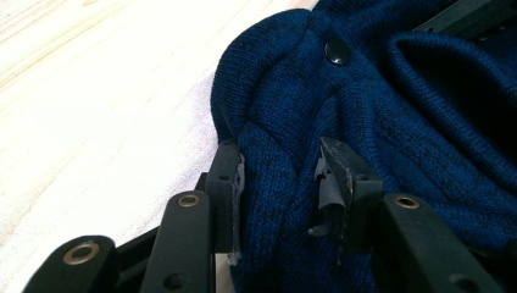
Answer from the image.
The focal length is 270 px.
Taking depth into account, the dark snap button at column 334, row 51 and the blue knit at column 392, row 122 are 3 cm apart.
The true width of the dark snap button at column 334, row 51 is 1 cm.
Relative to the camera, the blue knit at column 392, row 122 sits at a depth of 9 cm.
